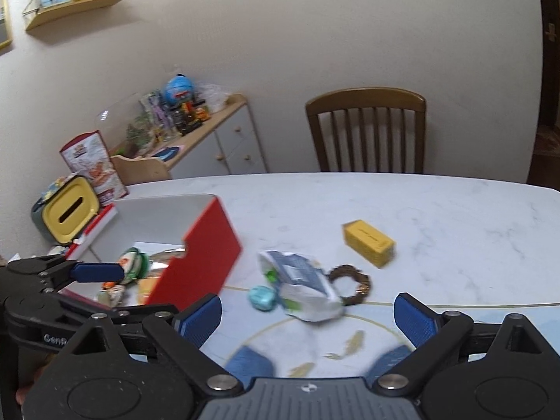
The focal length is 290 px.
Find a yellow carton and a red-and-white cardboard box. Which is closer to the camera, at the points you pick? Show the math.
Yellow carton: pixel (374, 245), depth ≈ 37.3 cm
Red-and-white cardboard box: pixel (154, 224), depth ≈ 48.6 cm
Comparison: 37.3 < 48.6
Closer to the camera: yellow carton
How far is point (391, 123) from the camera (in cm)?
101.5
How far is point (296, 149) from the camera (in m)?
1.306
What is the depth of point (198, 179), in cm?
70.4
